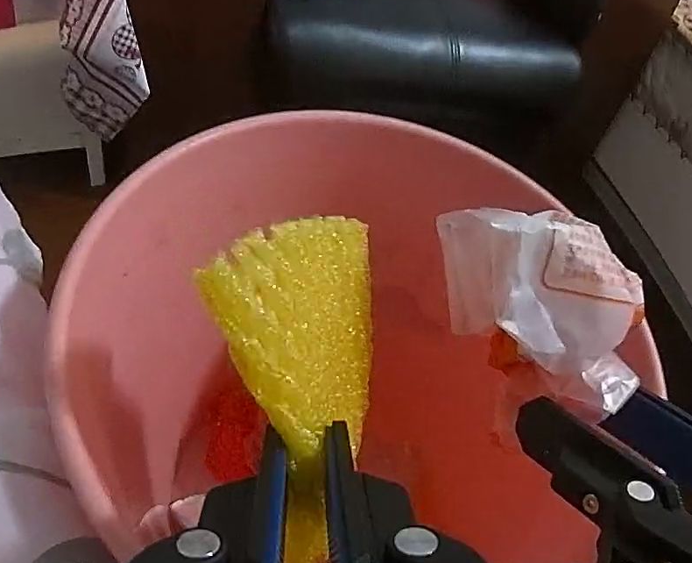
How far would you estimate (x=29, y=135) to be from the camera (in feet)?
2.408

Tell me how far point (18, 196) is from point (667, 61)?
3.903 feet

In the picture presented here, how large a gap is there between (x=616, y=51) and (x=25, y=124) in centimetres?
99.5

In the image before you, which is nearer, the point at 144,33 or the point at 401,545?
the point at 401,545

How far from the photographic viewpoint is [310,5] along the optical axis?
652mm

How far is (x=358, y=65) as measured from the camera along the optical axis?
26.86 inches

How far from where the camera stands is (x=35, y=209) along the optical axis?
2.594 ft

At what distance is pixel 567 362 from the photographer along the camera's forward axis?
0.136 meters

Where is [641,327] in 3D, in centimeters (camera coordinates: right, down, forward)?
(12.1, 1.7, 19.7)

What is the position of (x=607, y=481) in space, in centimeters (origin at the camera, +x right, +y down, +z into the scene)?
(6.4, 4.7, 11.3)

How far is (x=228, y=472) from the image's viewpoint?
0.263 m

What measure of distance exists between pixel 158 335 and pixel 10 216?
9.7cm

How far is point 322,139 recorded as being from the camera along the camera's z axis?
23.8 cm

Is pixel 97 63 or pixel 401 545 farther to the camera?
pixel 97 63

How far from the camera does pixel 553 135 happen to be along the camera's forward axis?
944 millimetres

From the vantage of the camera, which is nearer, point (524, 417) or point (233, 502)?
point (233, 502)

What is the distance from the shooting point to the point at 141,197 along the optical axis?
18.7cm

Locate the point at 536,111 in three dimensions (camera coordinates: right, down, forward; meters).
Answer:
(0.332, -0.294, 0.864)

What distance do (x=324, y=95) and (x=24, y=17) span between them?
1.391 feet

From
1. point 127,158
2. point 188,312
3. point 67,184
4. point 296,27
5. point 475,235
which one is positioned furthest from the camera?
point 67,184

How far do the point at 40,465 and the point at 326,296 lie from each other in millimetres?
112

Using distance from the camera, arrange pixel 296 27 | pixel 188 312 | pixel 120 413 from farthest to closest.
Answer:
pixel 296 27 → pixel 188 312 → pixel 120 413

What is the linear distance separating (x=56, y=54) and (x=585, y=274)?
2.471 feet
